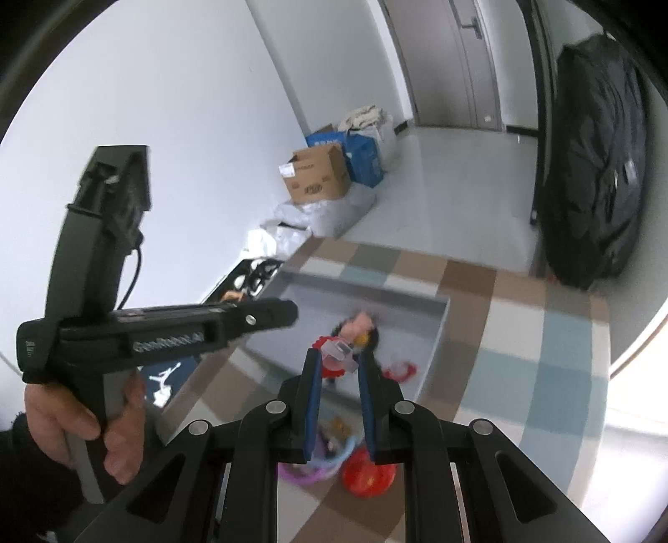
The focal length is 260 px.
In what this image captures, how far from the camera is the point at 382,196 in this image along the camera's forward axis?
1.26 meters

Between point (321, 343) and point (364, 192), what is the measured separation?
115.8 centimetres

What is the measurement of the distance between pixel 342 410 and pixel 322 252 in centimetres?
23.1

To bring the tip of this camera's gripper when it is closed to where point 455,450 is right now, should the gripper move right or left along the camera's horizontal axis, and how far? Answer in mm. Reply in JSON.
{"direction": "right", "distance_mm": 33}

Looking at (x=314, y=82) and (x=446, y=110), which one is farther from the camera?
(x=446, y=110)

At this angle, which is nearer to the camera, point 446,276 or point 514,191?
point 446,276

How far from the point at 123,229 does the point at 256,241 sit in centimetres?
102.9

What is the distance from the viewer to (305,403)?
3.16 inches

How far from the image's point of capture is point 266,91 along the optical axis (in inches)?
35.51

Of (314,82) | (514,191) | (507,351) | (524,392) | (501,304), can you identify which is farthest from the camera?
(314,82)

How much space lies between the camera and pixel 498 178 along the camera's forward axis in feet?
3.64

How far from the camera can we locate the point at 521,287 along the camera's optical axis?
23.3 centimetres

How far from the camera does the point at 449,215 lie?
1018 millimetres

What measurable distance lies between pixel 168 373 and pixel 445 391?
2.885 ft

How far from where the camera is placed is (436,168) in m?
1.33

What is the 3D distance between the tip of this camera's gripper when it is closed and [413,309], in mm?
108

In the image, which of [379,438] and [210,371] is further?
[210,371]

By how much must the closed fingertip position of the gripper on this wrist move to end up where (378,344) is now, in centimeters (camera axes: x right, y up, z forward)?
(3.6, -1.7, 11.7)

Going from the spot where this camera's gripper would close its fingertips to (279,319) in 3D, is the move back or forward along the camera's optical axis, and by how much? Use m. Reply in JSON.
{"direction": "forward", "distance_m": 0.033}

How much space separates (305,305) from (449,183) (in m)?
1.22

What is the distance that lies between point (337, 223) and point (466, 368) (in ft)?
3.10

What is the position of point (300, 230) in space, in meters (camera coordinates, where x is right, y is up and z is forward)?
(-0.181, 0.271, 1.135)

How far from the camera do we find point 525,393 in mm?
165

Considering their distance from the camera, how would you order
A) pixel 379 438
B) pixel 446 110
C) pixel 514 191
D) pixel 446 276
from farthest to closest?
pixel 446 110, pixel 514 191, pixel 446 276, pixel 379 438

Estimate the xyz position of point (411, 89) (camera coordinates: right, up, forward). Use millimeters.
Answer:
(644, 1828, 1748)

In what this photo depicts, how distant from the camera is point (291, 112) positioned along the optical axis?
1.06 meters

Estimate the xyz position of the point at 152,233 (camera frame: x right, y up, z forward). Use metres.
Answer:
(-0.704, 0.213, 0.755)
